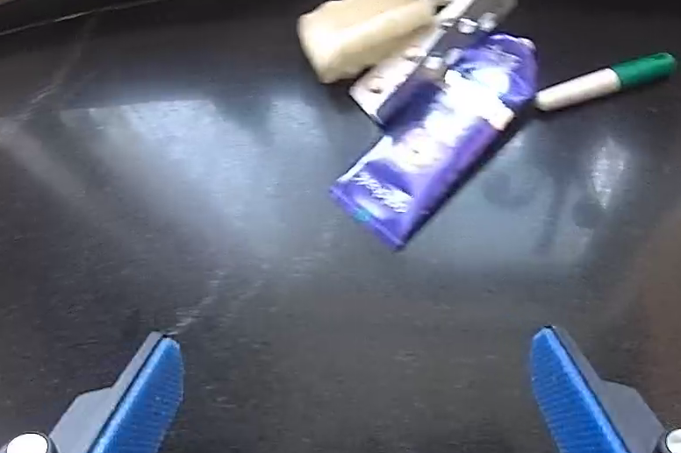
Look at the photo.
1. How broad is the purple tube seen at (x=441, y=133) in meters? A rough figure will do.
around 0.05m
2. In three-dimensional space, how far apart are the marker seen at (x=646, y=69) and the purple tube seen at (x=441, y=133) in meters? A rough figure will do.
around 0.14m
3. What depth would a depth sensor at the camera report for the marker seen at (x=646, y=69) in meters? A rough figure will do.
around 0.29m
